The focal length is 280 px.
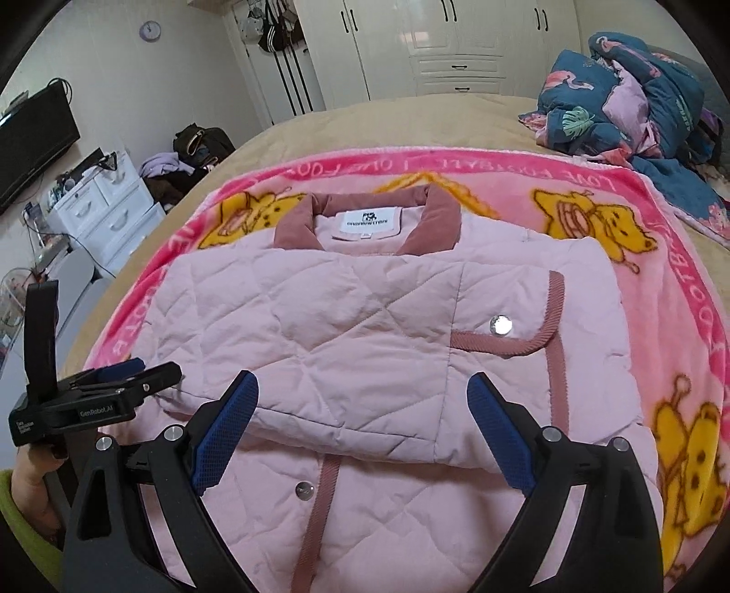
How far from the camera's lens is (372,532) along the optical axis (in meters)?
0.133

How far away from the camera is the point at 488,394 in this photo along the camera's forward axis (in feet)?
0.303

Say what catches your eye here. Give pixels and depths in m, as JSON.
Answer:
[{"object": "silver snap", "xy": [502, 325], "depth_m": 0.165}, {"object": "pale pink diamond-quilted padded jacket", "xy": [347, 346], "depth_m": 0.183}, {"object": "dusty-rose corduroy collar", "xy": [370, 199], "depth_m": 0.386}, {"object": "tan bed", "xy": [411, 118], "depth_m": 0.836}]

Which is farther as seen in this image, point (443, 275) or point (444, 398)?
point (443, 275)

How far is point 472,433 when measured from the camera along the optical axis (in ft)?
0.433

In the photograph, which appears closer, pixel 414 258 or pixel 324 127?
pixel 414 258

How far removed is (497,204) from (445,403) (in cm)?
33.3

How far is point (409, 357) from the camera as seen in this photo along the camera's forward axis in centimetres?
17.1

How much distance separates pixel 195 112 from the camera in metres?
1.726

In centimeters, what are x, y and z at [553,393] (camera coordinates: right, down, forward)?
(10.6, 5.2, 12.3)

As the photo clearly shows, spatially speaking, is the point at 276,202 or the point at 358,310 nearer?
the point at 358,310

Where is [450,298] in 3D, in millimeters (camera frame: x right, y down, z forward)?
(61, -1, 190)

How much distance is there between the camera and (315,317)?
0.200 metres

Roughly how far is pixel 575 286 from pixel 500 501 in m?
0.174

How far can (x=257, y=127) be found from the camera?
2.665 meters

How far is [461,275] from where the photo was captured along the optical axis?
0.198 metres

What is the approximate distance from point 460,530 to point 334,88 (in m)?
2.661
